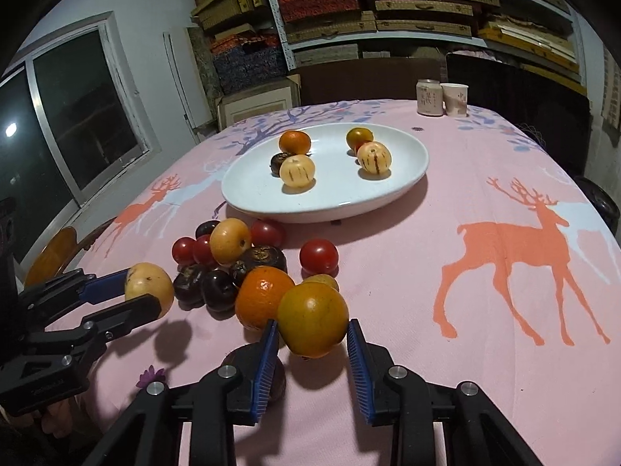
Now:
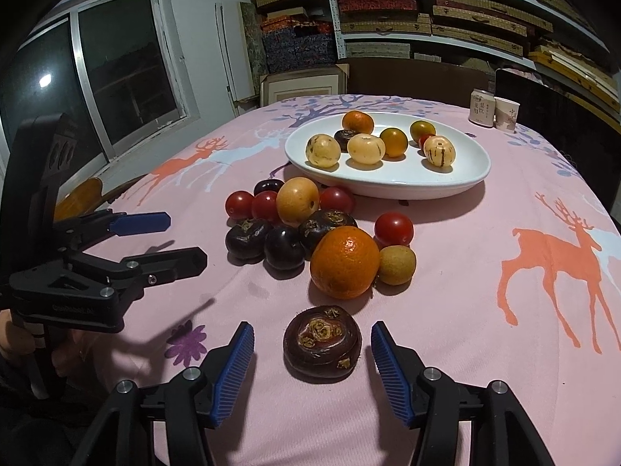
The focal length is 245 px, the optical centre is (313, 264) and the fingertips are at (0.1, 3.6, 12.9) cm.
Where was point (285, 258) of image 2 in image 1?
[220, 301]
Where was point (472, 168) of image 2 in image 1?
[410, 168]
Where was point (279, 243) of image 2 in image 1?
[211, 289]
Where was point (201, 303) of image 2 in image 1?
[159, 348]
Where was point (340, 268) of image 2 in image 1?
[254, 310]
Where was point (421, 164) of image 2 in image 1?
[357, 174]
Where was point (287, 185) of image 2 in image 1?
[217, 228]
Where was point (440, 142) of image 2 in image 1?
[373, 149]
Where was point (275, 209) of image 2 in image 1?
[210, 253]
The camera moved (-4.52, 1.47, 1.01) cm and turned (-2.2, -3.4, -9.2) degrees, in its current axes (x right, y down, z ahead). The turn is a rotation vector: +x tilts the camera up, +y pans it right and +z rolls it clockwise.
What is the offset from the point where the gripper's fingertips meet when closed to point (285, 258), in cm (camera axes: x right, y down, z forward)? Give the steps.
Match in image 1: (220, 301)
Lens distortion: too large to triangulate
Depth by eye ≈ 16.8 cm
Right of the camera = (x - centre x) × depth / focal length = (285 - 313) × 16.8 / 245 = -1.9 cm
Down from the camera = (y - centre y) × depth / focal length = (258 - 264) × 16.8 / 245 = -0.4 cm
From the fingertips = (right, down, depth) - fingertips = (-1.9, -0.4, 16.8) - (0.1, 3.6, 12.9) = (-2.0, -4.0, 3.9) cm
Between the fingers? no
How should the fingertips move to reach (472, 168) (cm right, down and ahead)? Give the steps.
Match in image 1: (410, 168)
Lens distortion: too large to triangulate
Depth by eye ≈ 23.1 cm
Right of the camera ≈ 19.0 cm
Down from the camera ≈ -11.5 cm
From the fingertips = (right, down, depth) - fingertips = (19.0, -11.5, 23.1) - (0.1, 3.6, 12.9) = (18.9, -15.1, 10.2) cm
Between the fingers? no
